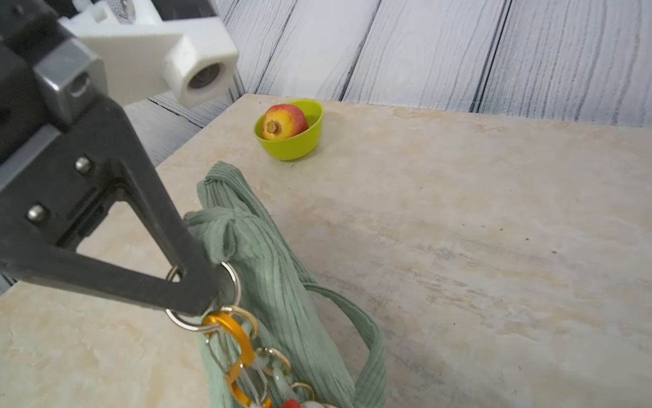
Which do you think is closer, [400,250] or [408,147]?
[400,250]

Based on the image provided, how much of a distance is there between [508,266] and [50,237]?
13.87 inches

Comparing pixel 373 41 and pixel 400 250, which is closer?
pixel 400 250

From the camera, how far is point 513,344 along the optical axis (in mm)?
290

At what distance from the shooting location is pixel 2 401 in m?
0.294

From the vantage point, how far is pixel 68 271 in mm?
92

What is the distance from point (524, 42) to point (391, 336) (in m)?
0.365

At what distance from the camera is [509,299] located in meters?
0.316

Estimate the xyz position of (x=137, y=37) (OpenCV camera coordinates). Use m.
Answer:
(-0.075, -0.062, 0.125)

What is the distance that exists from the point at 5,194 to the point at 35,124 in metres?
0.023

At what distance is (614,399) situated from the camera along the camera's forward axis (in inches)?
10.17

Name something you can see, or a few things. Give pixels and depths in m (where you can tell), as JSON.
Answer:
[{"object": "bowl", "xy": [291, 150], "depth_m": 0.481}, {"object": "ring", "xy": [181, 321]}, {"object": "bag", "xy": [270, 282]}]

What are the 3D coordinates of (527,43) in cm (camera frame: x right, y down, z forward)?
(22.8, -17.3, 45.9)

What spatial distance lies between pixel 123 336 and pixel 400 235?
0.323m

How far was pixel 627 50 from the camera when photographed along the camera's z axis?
424mm

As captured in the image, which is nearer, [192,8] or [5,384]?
[192,8]

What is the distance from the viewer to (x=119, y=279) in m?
0.103

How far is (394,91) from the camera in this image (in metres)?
0.573
